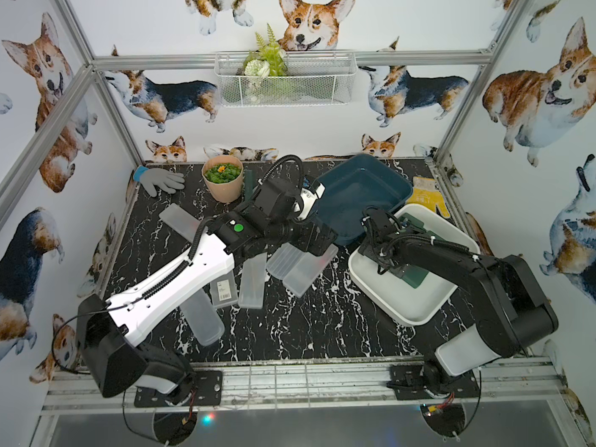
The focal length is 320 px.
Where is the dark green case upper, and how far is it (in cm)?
(250, 169), 122.1 cm
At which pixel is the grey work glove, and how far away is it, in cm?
(153, 178), 118.6 cm
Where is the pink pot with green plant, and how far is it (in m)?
(223, 175), 1.033 m
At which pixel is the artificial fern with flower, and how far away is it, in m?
(264, 69), 0.832 m
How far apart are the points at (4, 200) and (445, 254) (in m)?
0.828
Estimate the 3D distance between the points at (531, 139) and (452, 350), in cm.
60.8
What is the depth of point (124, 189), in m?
1.182
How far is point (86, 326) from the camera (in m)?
0.417
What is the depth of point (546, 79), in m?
0.798
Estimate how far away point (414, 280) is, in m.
0.896
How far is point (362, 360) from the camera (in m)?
0.809
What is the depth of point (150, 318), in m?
0.429
